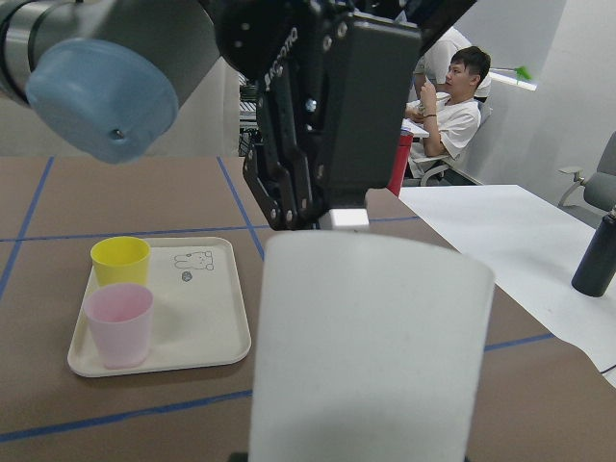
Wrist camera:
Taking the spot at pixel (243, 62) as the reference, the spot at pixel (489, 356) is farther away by 431 millimetres.
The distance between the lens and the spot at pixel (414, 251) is 119 millimetres.
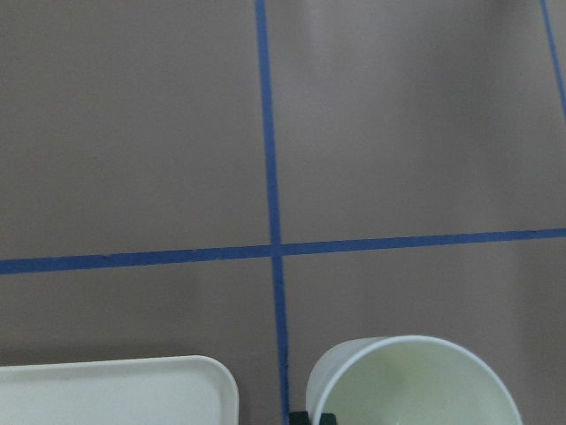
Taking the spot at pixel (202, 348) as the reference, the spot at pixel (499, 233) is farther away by 123 millimetres.
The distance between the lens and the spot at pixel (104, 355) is 293 millimetres.
